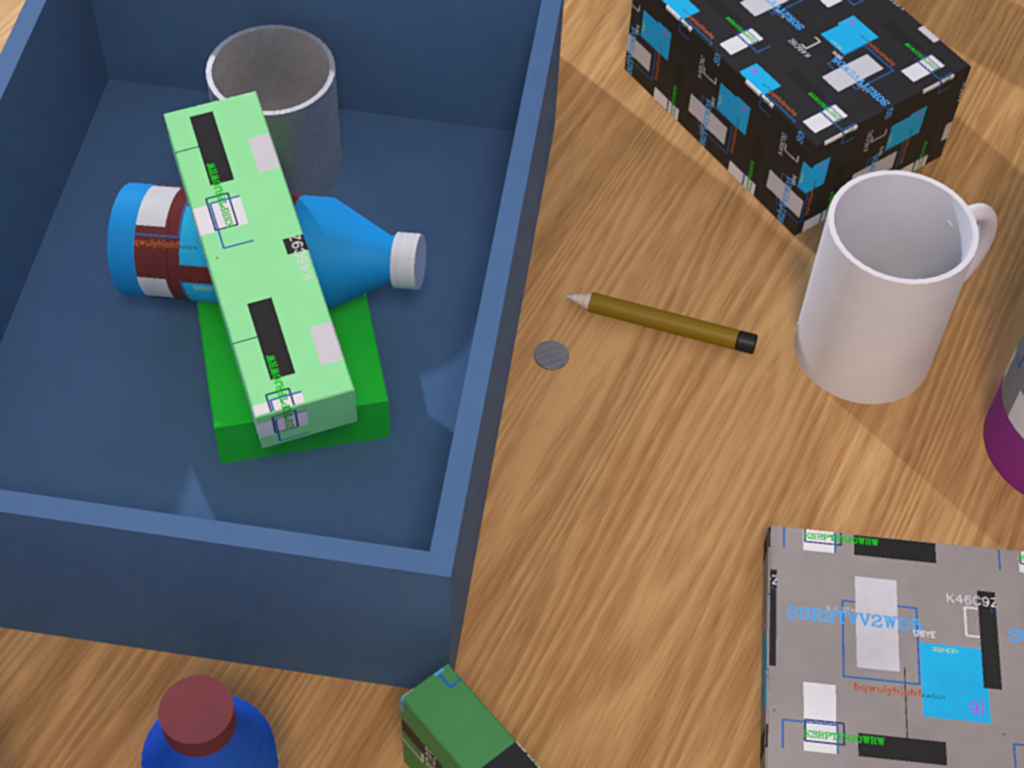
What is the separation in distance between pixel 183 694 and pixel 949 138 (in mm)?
643

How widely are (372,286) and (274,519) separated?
13.5cm

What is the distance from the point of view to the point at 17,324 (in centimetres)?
96.9

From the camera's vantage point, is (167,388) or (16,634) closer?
(16,634)

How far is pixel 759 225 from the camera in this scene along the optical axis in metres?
1.035

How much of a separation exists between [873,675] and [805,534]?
8.5 cm

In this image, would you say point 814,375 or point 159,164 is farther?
point 159,164

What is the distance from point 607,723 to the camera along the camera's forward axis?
0.840 metres

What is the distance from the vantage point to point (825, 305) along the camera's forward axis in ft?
3.018

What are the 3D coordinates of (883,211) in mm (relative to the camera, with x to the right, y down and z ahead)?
(207, -96, 941)

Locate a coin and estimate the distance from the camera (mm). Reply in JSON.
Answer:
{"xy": [551, 355], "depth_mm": 970}

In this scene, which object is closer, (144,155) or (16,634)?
(16,634)

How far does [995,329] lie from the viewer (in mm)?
994

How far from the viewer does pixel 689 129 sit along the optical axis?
107.6 centimetres

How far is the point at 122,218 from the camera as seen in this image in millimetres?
901

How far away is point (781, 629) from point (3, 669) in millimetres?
392

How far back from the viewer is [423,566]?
0.751m

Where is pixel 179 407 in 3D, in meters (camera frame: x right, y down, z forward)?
(-0.185, 0.013, 0.939)
